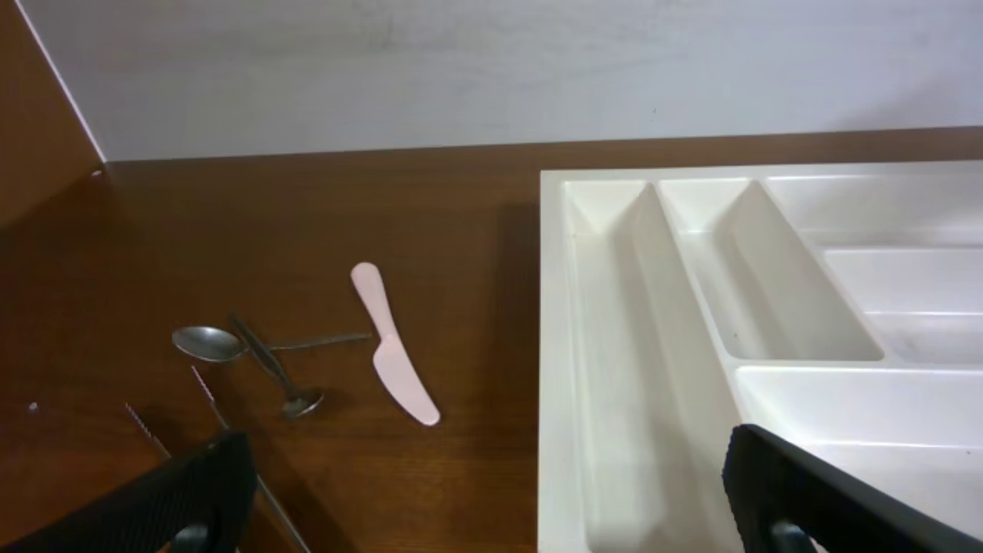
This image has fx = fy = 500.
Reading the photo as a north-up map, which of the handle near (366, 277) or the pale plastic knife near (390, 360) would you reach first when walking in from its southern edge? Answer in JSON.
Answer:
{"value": "the pale plastic knife"}
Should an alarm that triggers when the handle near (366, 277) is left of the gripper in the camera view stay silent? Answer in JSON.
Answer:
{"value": "no"}
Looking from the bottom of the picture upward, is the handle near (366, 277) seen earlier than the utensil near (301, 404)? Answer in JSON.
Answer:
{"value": "no"}
